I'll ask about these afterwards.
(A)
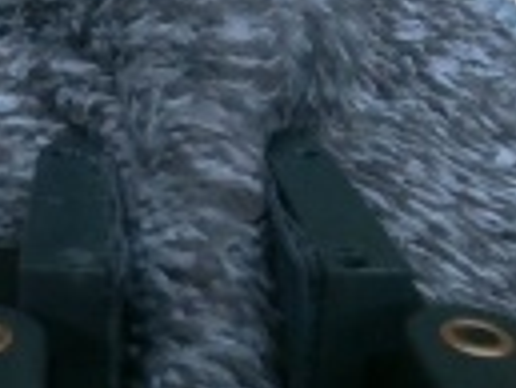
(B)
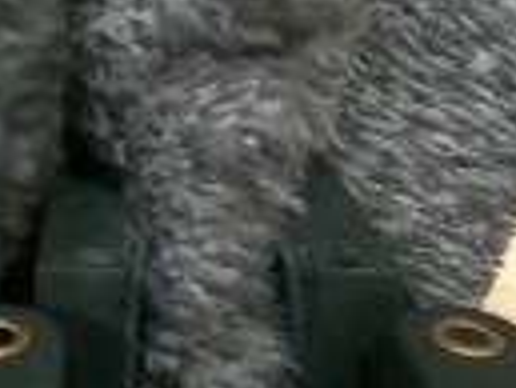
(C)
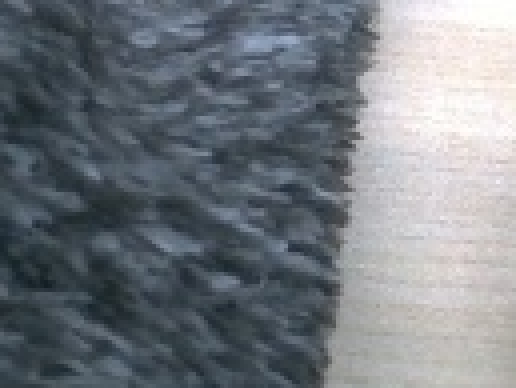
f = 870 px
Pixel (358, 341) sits 4.0 in from the camera.
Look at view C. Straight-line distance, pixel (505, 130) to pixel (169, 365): 2.6 in.
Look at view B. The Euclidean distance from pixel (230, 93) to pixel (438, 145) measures 1.9 in.
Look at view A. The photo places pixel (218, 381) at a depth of 3.3 in.
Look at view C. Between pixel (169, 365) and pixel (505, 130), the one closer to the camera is pixel (169, 365).
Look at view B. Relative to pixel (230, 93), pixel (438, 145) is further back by 1.6 in.
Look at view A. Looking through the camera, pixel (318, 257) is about 3.1 in away.
